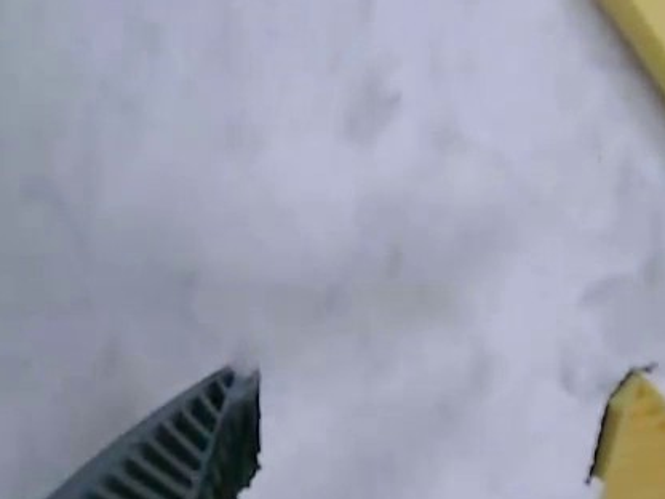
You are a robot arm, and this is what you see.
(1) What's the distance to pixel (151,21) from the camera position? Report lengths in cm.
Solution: Estimated at 14.2 centimeters.
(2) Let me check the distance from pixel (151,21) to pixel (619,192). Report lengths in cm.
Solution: Approximately 9.9 centimeters.
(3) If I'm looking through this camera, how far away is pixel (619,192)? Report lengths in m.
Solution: 0.148 meters from the camera.
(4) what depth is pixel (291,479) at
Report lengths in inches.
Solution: Close to 5.7 inches.
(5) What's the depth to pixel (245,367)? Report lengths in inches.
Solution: Depth: 5.7 inches.
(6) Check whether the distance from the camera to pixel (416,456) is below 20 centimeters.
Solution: Yes.
